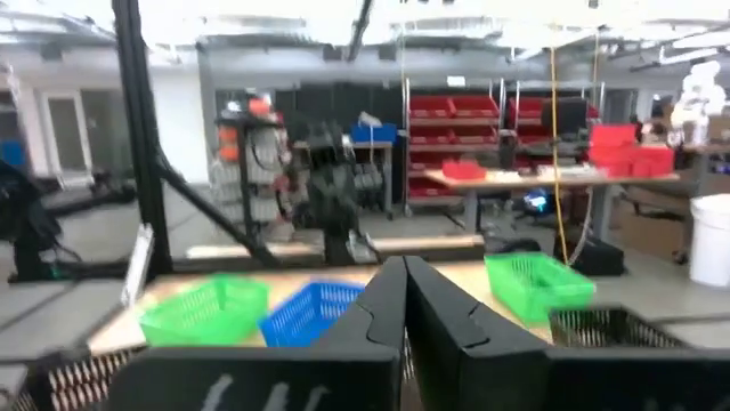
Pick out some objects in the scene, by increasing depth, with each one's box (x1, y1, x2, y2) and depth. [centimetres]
- black plastic basket: [7, 347, 145, 411], 38.4 cm
- black plastic basket: [550, 306, 687, 348], 48.2 cm
- blue plastic basket: [259, 282, 364, 347], 53.6 cm
- wooden workbench: [88, 261, 551, 353], 53.8 cm
- green plastic basket: [139, 274, 268, 346], 58.9 cm
- green plastic basket: [485, 253, 595, 325], 66.9 cm
- red storage bin: [441, 161, 487, 180], 269.4 cm
- red storage bin: [632, 147, 674, 178], 272.9 cm
- red storage bin: [590, 124, 636, 147], 286.2 cm
- wooden workbench: [424, 170, 680, 241], 299.3 cm
- computer monitor: [541, 97, 587, 136], 391.6 cm
- red storage bin: [409, 96, 456, 119], 456.4 cm
- red storage bin: [451, 96, 500, 119], 458.7 cm
- blue storage bin: [350, 123, 397, 144], 459.0 cm
- red storage bin: [452, 126, 498, 145], 462.8 cm
- red storage bin: [409, 127, 457, 145], 465.2 cm
- red storage bin: [409, 152, 461, 172], 470.1 cm
- metal shelving rack: [402, 78, 505, 216], 470.9 cm

